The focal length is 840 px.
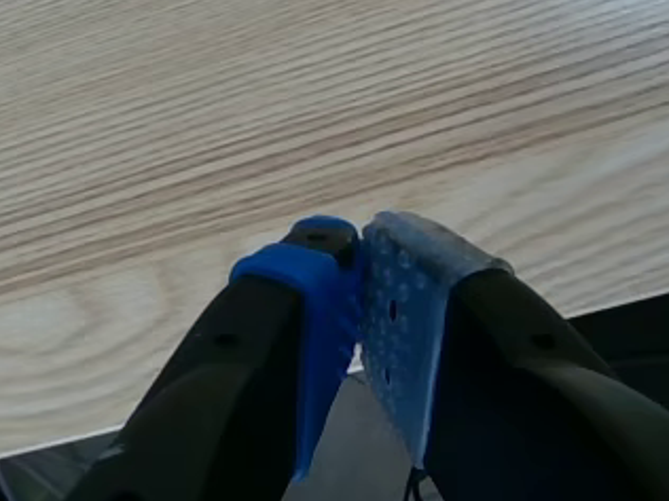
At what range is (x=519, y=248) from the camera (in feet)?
0.568

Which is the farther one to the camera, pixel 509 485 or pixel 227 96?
pixel 227 96

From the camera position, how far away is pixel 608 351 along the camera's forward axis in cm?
37.8

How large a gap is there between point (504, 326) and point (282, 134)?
4.05 inches

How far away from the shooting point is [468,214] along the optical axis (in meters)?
0.175

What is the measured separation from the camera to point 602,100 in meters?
0.173

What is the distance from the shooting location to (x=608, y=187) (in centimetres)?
17.1

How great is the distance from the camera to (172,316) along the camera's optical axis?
18.4 cm

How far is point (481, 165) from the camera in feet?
0.576

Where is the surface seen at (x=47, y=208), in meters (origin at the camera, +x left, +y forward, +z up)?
(0.067, 0.191, 0.010)

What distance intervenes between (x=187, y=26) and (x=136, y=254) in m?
0.054

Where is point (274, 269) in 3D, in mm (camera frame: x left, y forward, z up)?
(8, 103, -2)

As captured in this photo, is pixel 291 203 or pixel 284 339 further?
pixel 291 203

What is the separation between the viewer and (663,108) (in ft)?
0.560

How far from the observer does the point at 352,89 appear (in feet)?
0.595

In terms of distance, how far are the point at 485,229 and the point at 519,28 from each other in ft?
0.143

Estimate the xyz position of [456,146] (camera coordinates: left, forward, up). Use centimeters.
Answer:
(-2.6, 17.7, 2.2)

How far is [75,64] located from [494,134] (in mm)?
98

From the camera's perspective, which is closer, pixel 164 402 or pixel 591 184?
pixel 164 402
